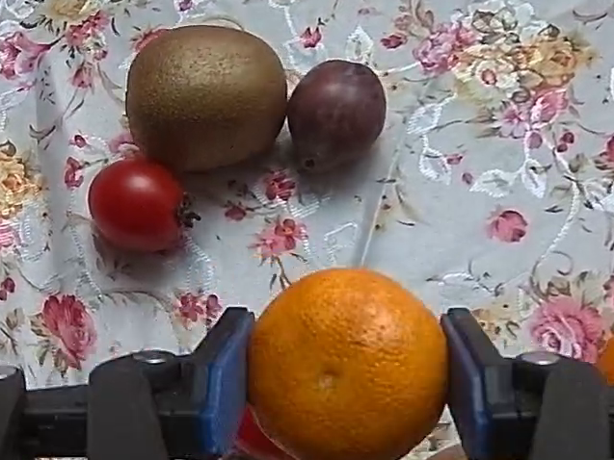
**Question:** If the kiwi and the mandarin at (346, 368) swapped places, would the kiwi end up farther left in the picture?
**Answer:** no

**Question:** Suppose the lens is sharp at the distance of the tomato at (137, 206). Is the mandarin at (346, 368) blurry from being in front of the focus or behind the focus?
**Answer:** in front of the focus

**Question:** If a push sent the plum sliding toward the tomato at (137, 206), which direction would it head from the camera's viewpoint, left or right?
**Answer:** left

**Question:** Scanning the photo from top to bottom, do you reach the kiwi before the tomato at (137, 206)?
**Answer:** yes

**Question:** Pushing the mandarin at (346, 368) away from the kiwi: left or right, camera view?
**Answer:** right

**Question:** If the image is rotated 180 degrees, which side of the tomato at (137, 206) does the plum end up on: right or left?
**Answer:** left

